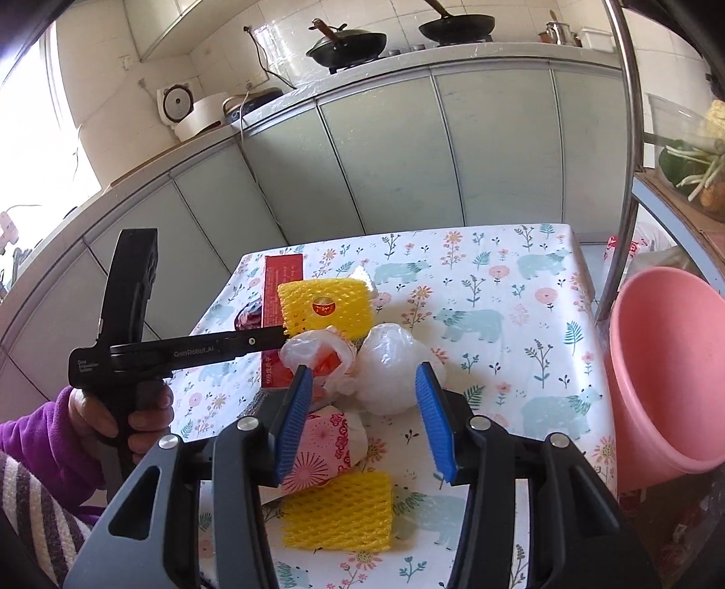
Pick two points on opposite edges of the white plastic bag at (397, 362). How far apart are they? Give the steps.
Actual size ≈ 5.9 cm
Opposite edges: (356, 397), (422, 343)
Size in pixels = sqrt((422 - 356)^2 + (397 - 343)^2) = 85 px
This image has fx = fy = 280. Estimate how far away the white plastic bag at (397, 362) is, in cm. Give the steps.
Distance from the camera = focal length * actual size / size in pixels = 280 * 5.9 / 85 = 19.4 cm
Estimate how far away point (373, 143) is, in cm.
84.0
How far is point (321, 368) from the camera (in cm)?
17.9
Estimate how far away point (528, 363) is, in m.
0.190
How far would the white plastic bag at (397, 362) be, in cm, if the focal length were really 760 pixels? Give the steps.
Distance from the camera = focal length * actual size / size in pixels = 760 * 5.9 / 85 = 52.8 cm
